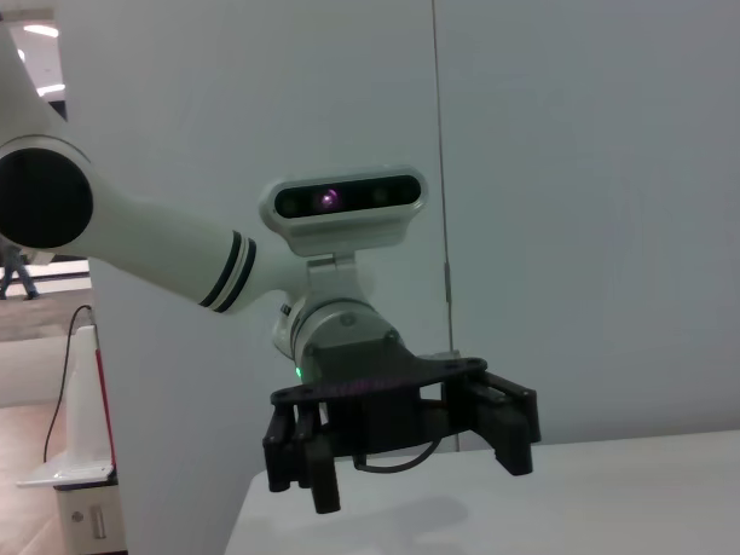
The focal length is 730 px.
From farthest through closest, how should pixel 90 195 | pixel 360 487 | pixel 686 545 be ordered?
pixel 360 487 → pixel 686 545 → pixel 90 195

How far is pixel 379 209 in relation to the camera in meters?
0.400

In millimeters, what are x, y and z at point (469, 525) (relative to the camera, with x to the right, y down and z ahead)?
(83, 206, 610)

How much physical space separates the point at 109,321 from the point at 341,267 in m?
0.417

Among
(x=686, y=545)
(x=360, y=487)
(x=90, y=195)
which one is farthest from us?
(x=360, y=487)

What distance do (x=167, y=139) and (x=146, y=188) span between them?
53 millimetres

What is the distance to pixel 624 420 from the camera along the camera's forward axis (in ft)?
2.612

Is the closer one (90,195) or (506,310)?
(90,195)

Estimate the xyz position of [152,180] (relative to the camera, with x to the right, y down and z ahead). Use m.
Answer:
(-0.220, -0.098, 0.750)

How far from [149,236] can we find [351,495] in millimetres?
375

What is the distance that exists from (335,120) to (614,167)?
29.1 cm

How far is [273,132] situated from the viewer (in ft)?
2.443

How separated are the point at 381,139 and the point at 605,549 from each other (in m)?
0.429

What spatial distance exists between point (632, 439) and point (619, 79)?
38.0 cm

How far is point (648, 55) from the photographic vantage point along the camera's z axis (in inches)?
29.09

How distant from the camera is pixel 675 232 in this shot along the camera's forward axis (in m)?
0.768

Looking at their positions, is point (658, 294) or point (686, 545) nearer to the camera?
point (686, 545)

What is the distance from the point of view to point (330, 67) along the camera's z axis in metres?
0.736

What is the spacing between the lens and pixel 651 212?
2.509 ft

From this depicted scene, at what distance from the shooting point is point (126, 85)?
0.737 m

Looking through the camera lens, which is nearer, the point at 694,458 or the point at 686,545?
the point at 686,545

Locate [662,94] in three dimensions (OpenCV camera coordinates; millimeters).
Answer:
(296, -185, 745)

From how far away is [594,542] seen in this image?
0.573 m
